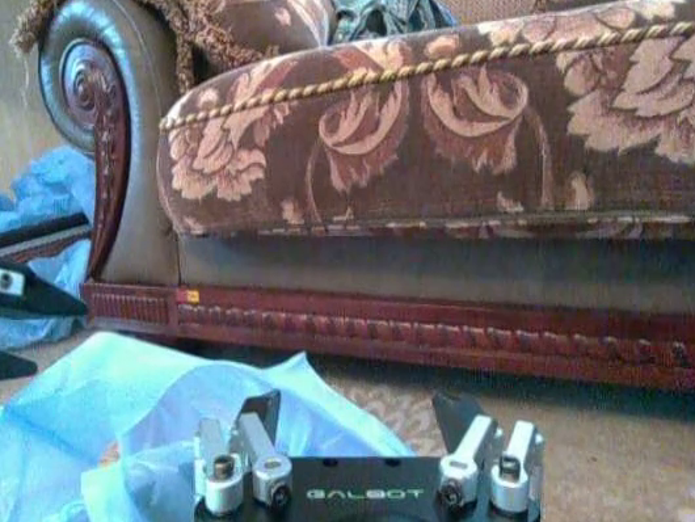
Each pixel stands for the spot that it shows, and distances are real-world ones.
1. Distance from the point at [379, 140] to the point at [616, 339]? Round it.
Estimated: 41 centimeters.
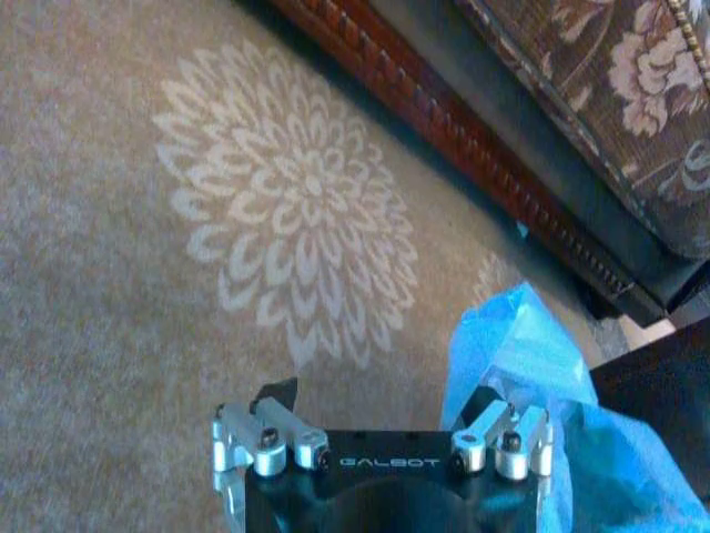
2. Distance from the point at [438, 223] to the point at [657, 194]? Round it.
Estimated: 42 centimeters.
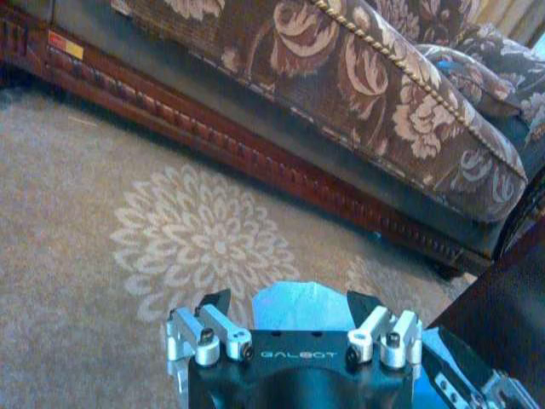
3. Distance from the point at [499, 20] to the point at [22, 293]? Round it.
Estimated: 354 centimeters.
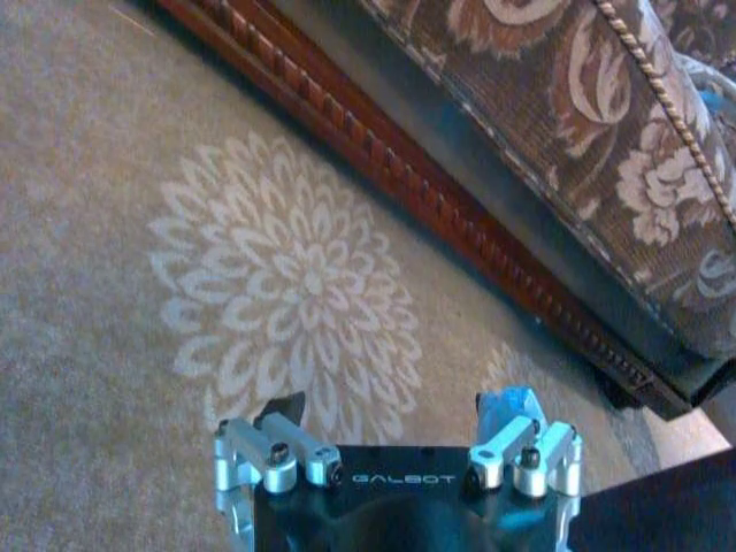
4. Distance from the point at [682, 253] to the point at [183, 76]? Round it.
Estimated: 85 centimeters.
